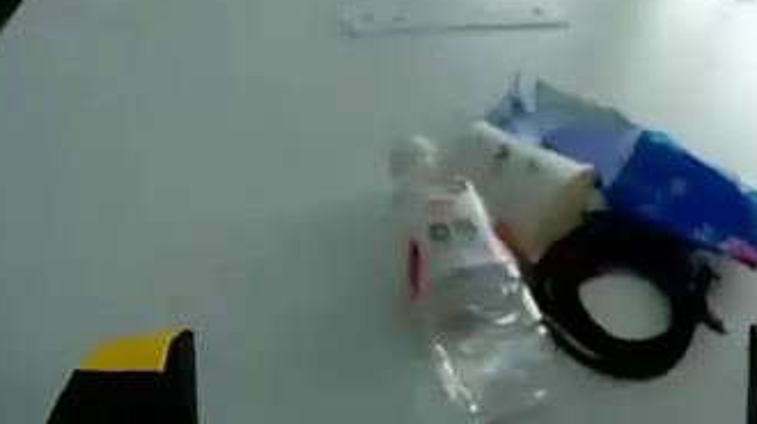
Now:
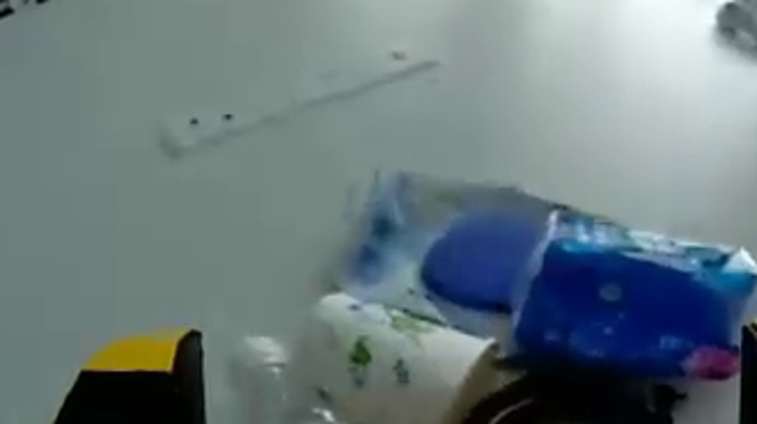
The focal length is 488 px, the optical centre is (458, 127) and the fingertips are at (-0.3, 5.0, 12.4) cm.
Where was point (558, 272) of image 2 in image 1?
[643, 161]
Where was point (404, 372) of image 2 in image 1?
[534, 166]
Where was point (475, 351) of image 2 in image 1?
[583, 169]
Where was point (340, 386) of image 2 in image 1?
[480, 173]
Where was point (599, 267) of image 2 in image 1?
[675, 163]
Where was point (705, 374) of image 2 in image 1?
[737, 257]
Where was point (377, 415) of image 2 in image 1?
[504, 199]
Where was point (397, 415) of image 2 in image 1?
[519, 201]
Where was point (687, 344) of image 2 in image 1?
[727, 236]
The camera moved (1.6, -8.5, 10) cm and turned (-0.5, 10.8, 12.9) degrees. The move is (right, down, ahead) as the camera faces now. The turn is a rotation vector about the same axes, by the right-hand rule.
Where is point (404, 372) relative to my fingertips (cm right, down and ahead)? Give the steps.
Same point in image 1: (534, 166)
Lens distortion: too large to triangulate
Depth by eye ≈ 18.1 cm
Right of the camera ≈ -2.2 cm
Down from the camera ≈ 10.0 cm
From the fingertips = (right, down, depth) - fingertips = (-2.2, 10.0, 18.1) - (-0.3, 5.0, 12.4) = (-1.9, 5.0, 5.7) cm
Between the fingers? no
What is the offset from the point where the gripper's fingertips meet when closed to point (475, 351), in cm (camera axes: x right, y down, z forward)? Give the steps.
Same point in image 1: (583, 169)
Lens distortion: too large to triangulate
Depth by eye ≈ 19.1 cm
Right of the camera ≈ 0.8 cm
Down from the camera ≈ 9.5 cm
From the fingertips = (right, down, depth) - fingertips = (0.8, 9.5, 19.1) - (-0.3, 5.0, 12.4) = (1.1, 4.5, 6.7) cm
Between the fingers? no
